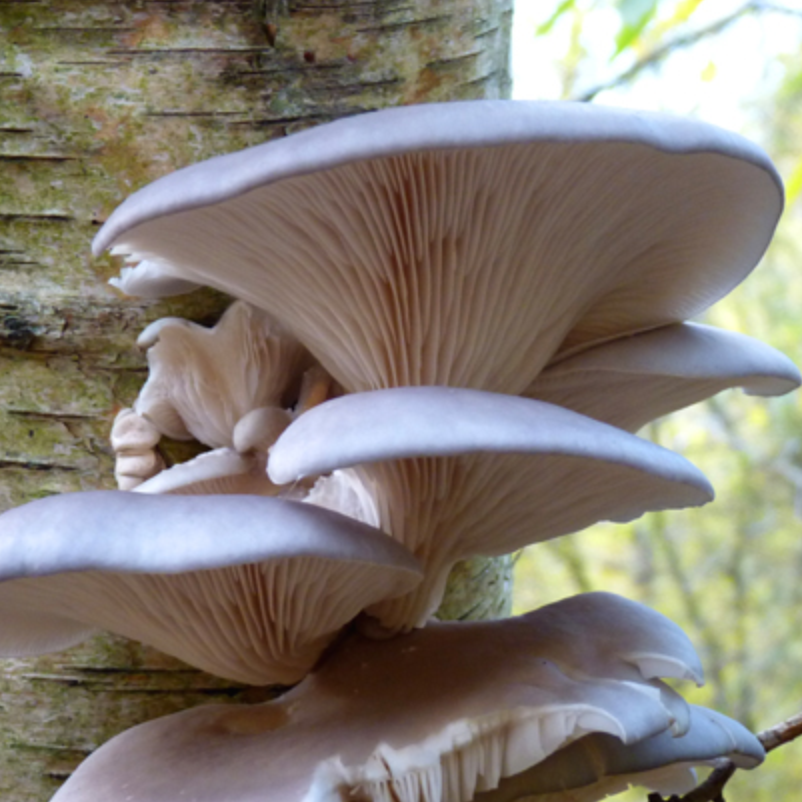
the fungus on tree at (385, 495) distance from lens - 253 mm
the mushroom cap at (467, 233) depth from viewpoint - 246 mm
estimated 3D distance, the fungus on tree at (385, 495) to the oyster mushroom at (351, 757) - 46 mm
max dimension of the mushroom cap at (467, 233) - 116 mm
